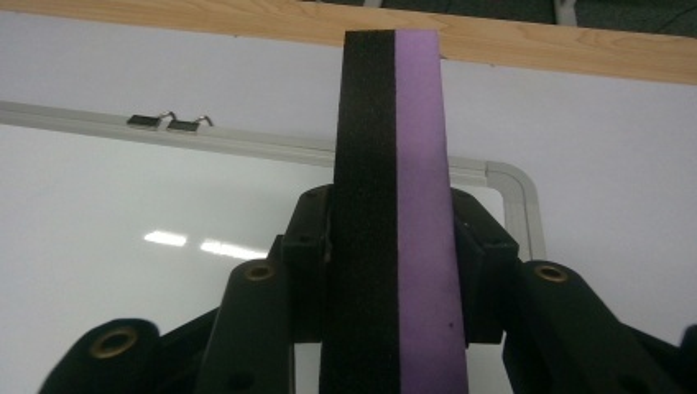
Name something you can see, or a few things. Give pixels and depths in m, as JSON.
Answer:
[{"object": "eraser", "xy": [395, 214], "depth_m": 0.088}]

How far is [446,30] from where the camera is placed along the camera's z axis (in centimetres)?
31.8

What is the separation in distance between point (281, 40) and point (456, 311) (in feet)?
0.943

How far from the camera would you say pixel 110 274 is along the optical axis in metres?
0.164

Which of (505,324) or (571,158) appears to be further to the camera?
(571,158)

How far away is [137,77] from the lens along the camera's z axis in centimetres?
25.4

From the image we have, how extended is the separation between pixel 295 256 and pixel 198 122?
0.556 ft

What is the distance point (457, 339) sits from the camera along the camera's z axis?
74 millimetres

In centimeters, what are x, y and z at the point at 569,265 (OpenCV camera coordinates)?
(10.9, 3.4, 17.5)

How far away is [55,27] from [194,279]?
278 mm

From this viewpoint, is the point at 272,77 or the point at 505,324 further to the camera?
the point at 272,77

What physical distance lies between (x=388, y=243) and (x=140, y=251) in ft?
0.457

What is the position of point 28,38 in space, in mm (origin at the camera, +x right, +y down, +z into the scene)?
(-253, -126, 283)

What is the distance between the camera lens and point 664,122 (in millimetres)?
228

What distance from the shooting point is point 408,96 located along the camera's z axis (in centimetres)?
11.1

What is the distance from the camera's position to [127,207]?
184 mm

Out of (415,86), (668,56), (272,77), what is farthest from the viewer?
(668,56)

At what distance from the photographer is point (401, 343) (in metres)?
0.074
